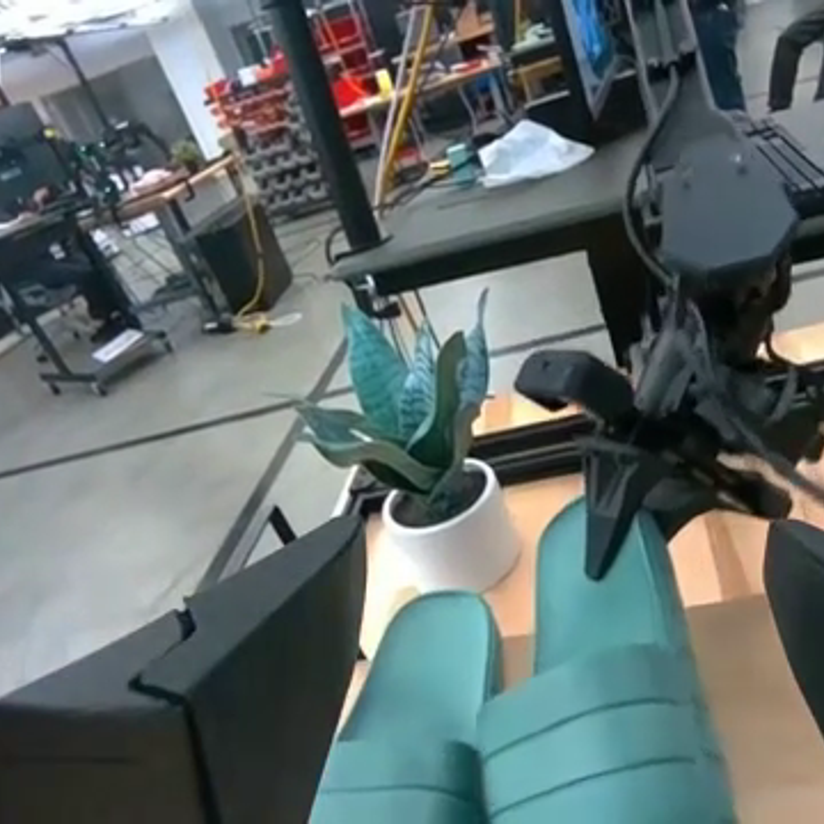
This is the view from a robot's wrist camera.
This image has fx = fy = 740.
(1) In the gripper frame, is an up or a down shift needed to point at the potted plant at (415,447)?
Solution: Down
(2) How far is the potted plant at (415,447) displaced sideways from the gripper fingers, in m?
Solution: Left by 0.072 m
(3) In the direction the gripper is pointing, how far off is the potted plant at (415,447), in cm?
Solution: 38.7 cm
